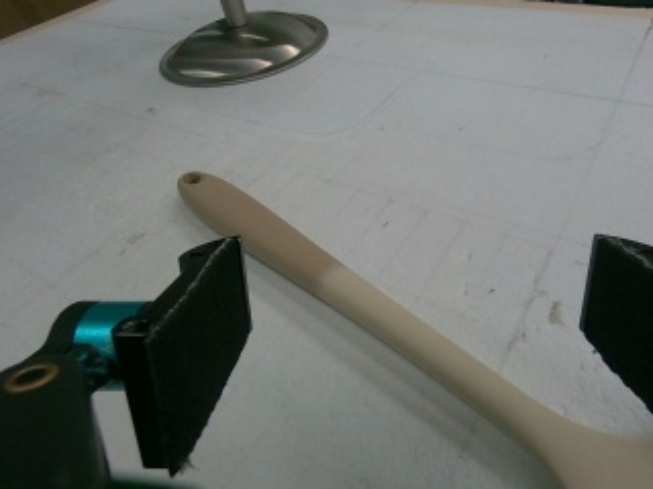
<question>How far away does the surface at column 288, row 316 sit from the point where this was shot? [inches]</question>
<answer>7.2</answer>
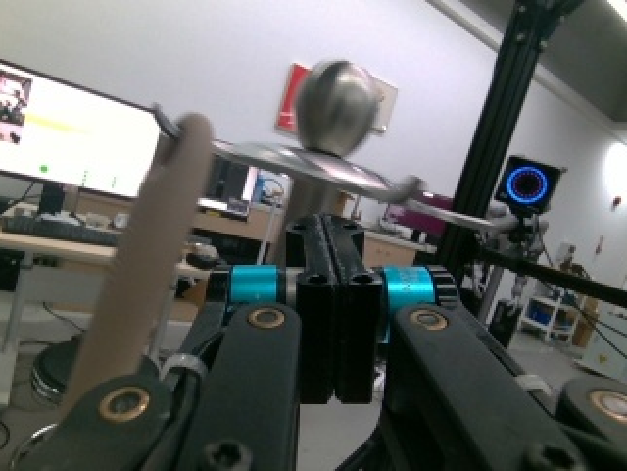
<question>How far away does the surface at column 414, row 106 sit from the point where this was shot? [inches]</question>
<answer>145.3</answer>
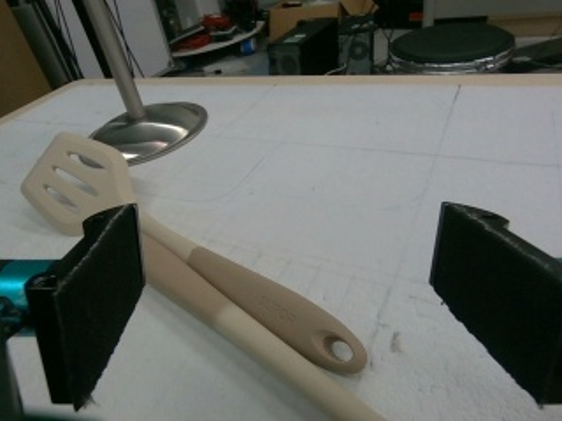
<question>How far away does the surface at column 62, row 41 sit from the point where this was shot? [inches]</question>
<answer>65.1</answer>
